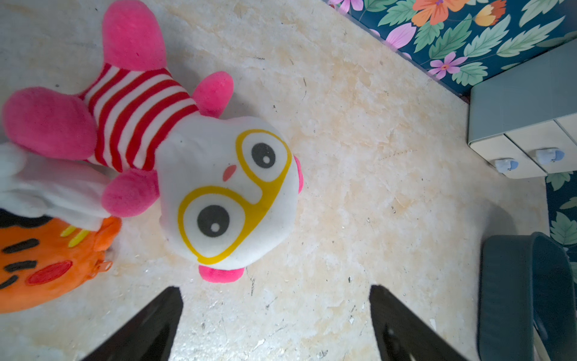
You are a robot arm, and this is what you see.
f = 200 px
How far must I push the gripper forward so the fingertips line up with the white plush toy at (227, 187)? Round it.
Approx. 6 cm.
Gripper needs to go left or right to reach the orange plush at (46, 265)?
Hmm, left.
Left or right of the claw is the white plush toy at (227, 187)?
Left, judging by the image.
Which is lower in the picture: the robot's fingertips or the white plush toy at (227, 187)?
The robot's fingertips are lower in the picture.
